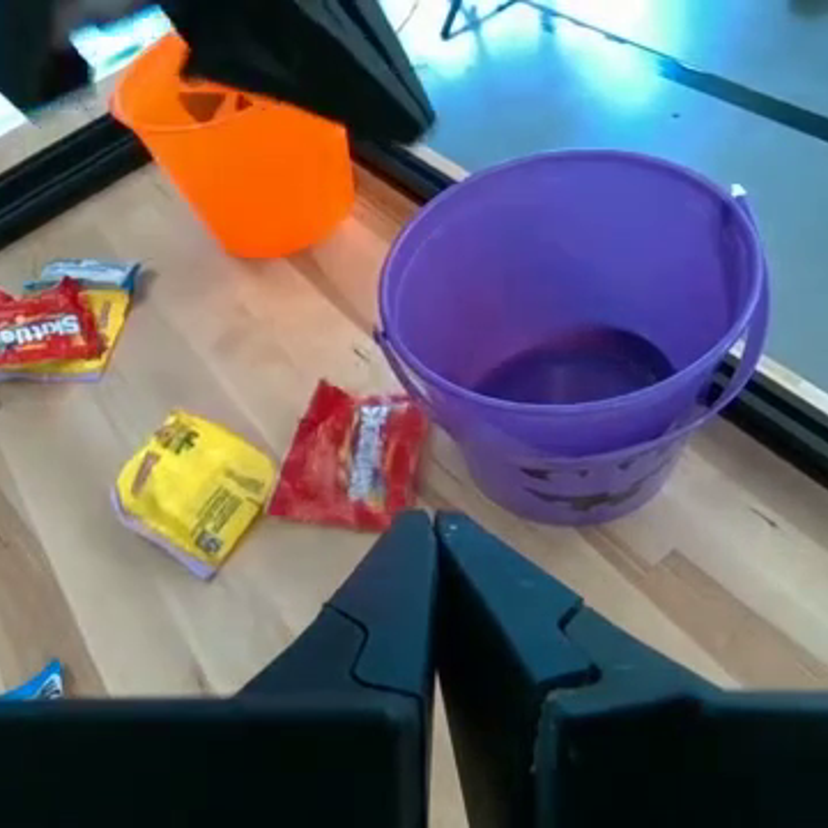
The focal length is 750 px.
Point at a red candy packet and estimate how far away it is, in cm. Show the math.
Pixel: (346, 481)
Endpoints: (293, 447), (415, 469)
Apparent span = sqrt((415 - 293)^2 + (469 - 447)^2) = 124 px
Actual span: about 6.8 cm
Depth = focal length * actual span / apparent span = 750 * 6.8 / 124 = 41.1 cm
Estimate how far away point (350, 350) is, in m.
0.452
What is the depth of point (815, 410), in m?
0.339
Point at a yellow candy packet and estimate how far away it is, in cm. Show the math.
Pixel: (194, 486)
Endpoints: (154, 542), (232, 434)
Apparent span = sqrt((232 - 154)^2 + (542 - 434)^2) = 133 px
Actual span: about 7.0 cm
Depth = focal length * actual span / apparent span = 750 * 7.0 / 133 = 39.5 cm
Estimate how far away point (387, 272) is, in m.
0.308
